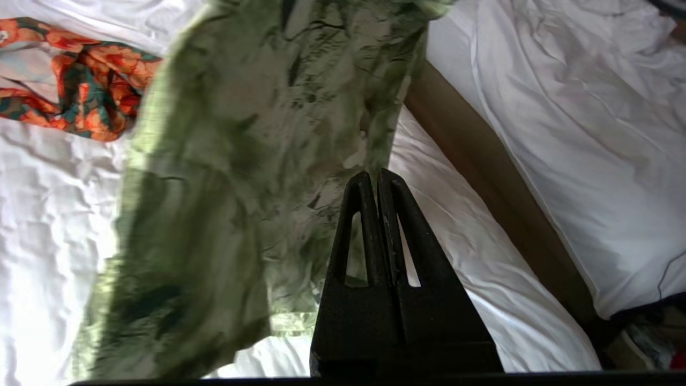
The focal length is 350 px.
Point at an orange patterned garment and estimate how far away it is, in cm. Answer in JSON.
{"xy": [70, 67], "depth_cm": 70.2}
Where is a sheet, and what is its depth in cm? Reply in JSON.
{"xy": [575, 63], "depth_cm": 121.8}
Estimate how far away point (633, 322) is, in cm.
128.1
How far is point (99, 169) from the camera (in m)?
0.716
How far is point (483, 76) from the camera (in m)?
1.316
